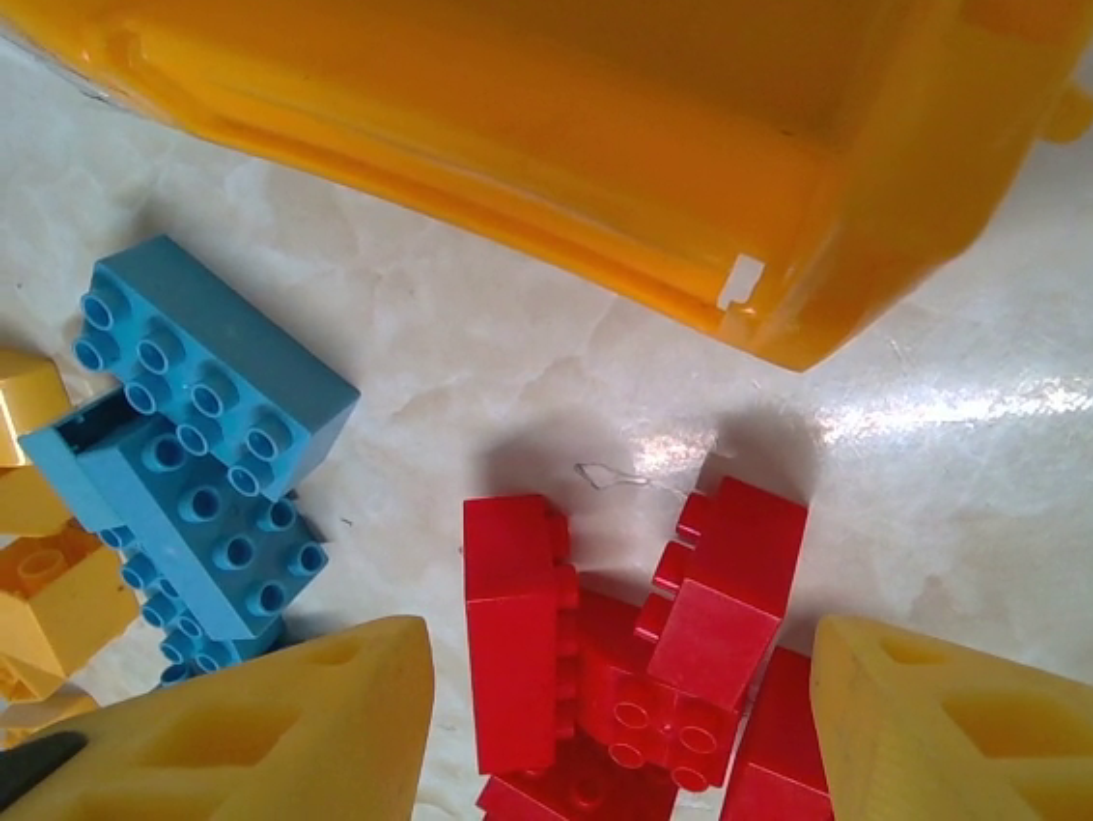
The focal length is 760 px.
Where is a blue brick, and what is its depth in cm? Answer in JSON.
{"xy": [199, 358], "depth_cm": 17.5}
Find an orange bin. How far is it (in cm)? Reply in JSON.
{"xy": [744, 107], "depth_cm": 12.4}
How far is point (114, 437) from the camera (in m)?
0.190
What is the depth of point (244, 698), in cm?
7.0
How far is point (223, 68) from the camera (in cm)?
10.4
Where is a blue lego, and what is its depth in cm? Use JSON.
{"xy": [58, 445], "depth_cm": 19.1}
